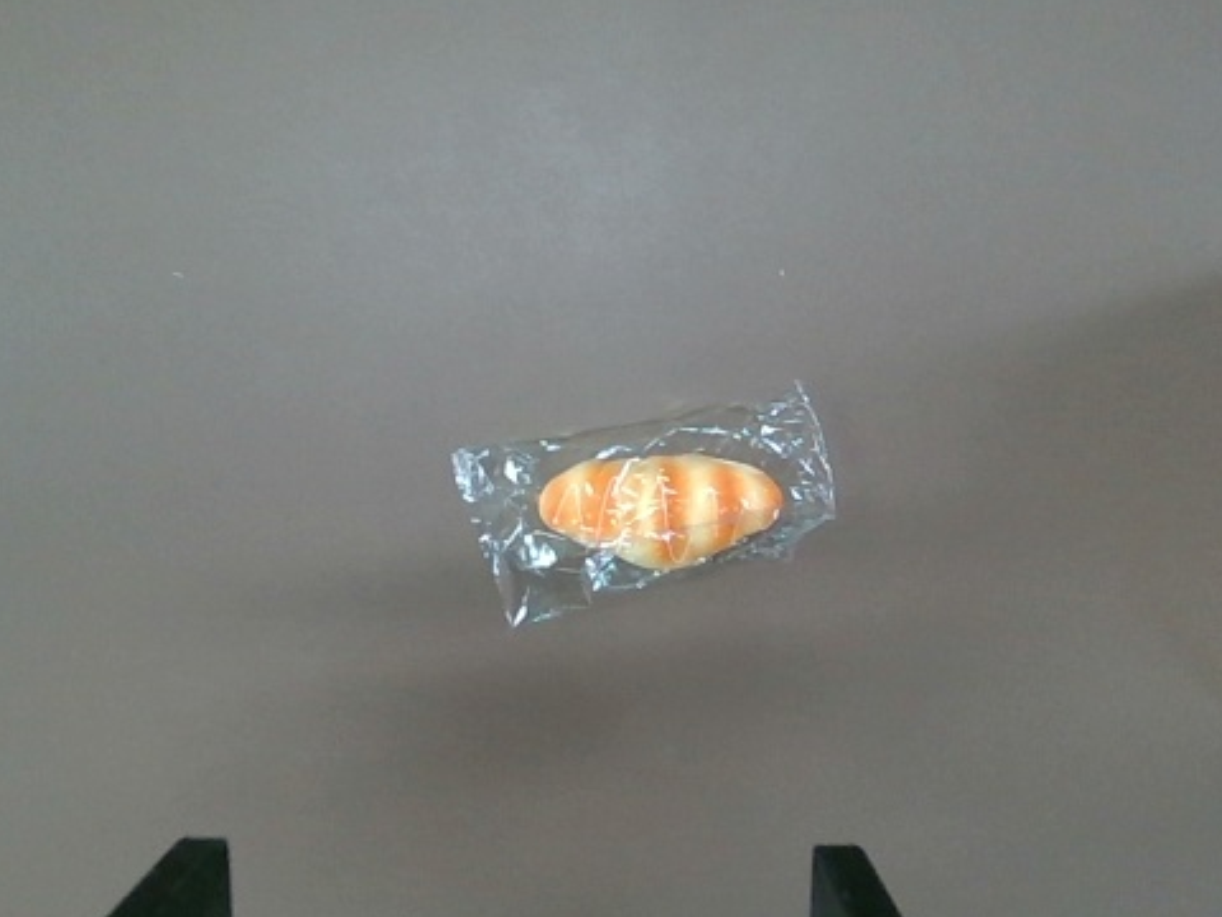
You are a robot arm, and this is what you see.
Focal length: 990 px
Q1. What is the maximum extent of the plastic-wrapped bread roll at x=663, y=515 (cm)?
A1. 12.8

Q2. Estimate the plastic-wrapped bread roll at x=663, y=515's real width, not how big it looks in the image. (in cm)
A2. 6.0

